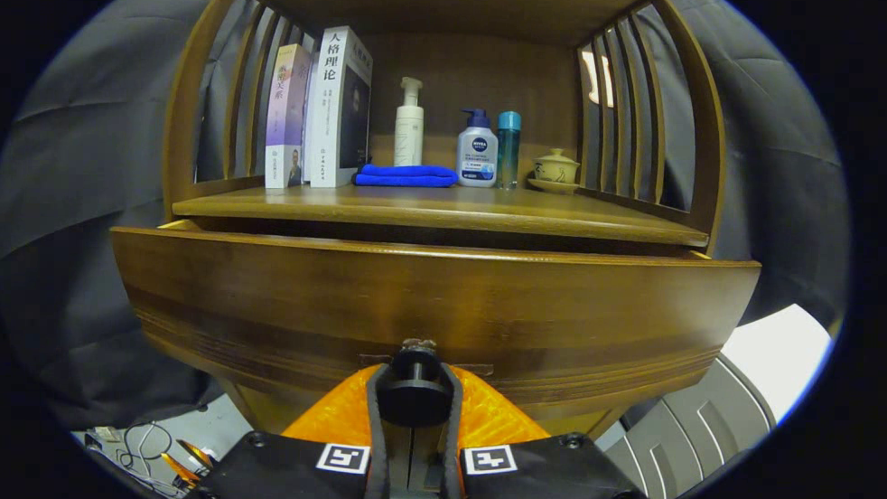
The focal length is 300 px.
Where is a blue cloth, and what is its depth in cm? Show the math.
Location: (406, 175)
Edges: (355, 174), (457, 177)
Size in pixels = sqrt((457 - 355)^2 + (177 - 174)^2) = 102 px
Actual size: about 13.4 cm
Depth = focal length * actual size / size in pixels = 300 * 13.4 / 102 = 39.4 cm
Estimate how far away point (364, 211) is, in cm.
21.0
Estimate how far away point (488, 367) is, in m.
0.151
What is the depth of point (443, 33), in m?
0.419
